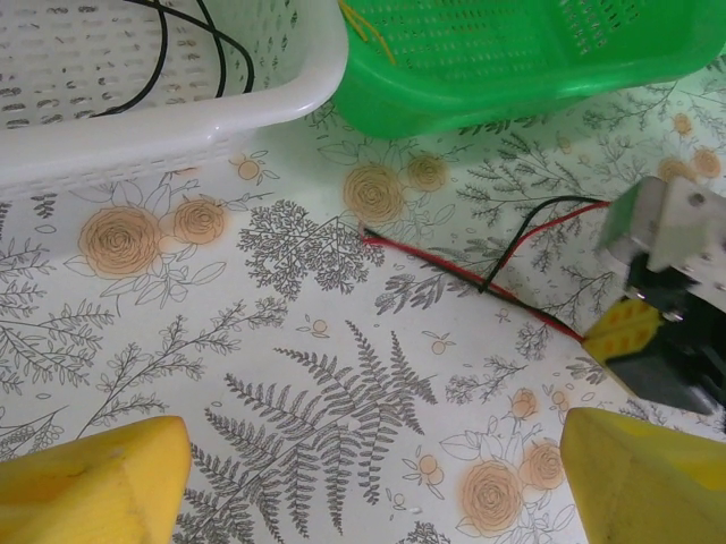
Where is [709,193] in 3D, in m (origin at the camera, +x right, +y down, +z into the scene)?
(0.143, -0.033, 0.183)

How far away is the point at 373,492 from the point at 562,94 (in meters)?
0.228

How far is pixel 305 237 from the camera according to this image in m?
0.262

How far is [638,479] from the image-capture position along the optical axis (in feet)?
0.225

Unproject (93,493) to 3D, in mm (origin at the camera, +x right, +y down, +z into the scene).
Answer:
(-41, 33, 65)

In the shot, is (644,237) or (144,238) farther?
(144,238)

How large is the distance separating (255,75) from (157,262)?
11.3 cm

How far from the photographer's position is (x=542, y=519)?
26.0 cm

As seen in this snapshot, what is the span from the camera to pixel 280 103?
162mm

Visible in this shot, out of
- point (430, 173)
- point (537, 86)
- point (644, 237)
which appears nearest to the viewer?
point (644, 237)

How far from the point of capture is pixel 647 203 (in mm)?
183

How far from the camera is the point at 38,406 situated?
0.208 m

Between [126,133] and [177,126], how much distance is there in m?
0.016

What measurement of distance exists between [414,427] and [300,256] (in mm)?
119

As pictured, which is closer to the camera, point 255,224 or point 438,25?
point 255,224

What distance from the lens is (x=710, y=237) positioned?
0.563 ft

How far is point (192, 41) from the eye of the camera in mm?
267
